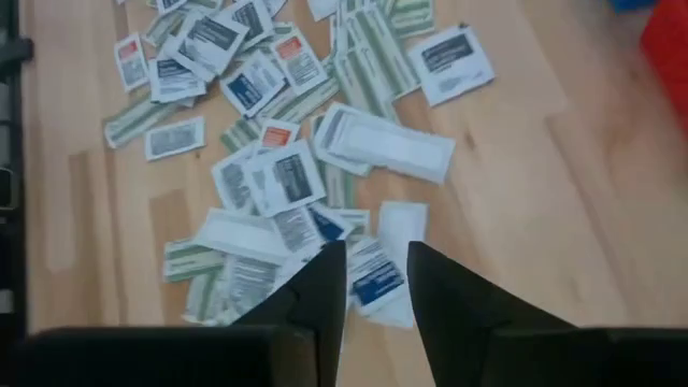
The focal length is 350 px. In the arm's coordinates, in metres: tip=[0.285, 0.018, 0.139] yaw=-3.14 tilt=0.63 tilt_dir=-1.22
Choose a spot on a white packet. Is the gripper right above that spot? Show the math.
White packet: at (281, 172)
Spot straight below the gripper: (409, 265)
Error right in the picture ≈ -0.098 m
Error up in the picture ≈ 0.073 m
Picture right, in the arm's axes = (cos(yaw), sin(yaw)) = (cos(-3.14), sin(-3.14)) = (-1.000, -0.002)
Picture up, in the arm's axes = (-sin(yaw), cos(yaw)) = (0.002, -1.000)
Move = error right × picture right + error up × picture up = -0.098 × (-1.000, -0.002) + 0.073 × (0.002, -1.000) = (0.098, -0.073) m
Target = tip + move = (0.285, 0.018) + (0.098, -0.073) = (0.383, -0.055) m
Distance to move = √(0.098² + (-0.073)²) = 0.122 m
Lined up (within 0.02 m)? 0.122 ≥ 0.02, so no
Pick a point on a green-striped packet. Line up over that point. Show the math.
Green-striped packet: at (191, 259)
Spot straight below the gripper: (409, 265)
Error right in the picture ≈ -0.179 m
Error up in the picture ≈ 0.004 m
Picture right, in the arm's axes = (cos(yaw), sin(yaw)) = (cos(-3.14), sin(-3.14)) = (-1.000, -0.002)
Picture up, in the arm's axes = (-sin(yaw), cos(yaw)) = (0.002, -1.000)
Move = error right × picture right + error up × picture up = -0.179 × (-1.000, -0.002) + 0.004 × (0.002, -1.000) = (0.179, -0.004) m
Target = tip + move = (0.285, 0.018) + (0.179, -0.004) = (0.464, 0.014) m
Distance to move = √(0.179² + (-0.004)²) = 0.179 m
Lined up to begin with (within 0.02 m)? 0.179 ≥ 0.02, so no
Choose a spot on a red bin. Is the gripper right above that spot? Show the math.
Red bin: at (664, 36)
Spot straight below the gripper: (409, 265)
Error right in the picture ≈ 0.162 m
Error up in the picture ≈ 0.137 m
Picture right, in the arm's axes = (cos(yaw), sin(yaw)) = (cos(-3.14), sin(-3.14)) = (-1.000, -0.002)
Picture up, in the arm's axes = (-sin(yaw), cos(yaw)) = (0.002, -1.000)
Move = error right × picture right + error up × picture up = 0.162 × (-1.000, -0.002) + 0.137 × (0.002, -1.000) = (-0.162, -0.137) m
Target = tip + move = (0.285, 0.018) + (-0.162, -0.137) = (0.123, -0.119) m
Distance to move = √((-0.162)² + (-0.137)²) = 0.212 m
Lined up (within 0.02 m)? 0.212 ≥ 0.02, so no
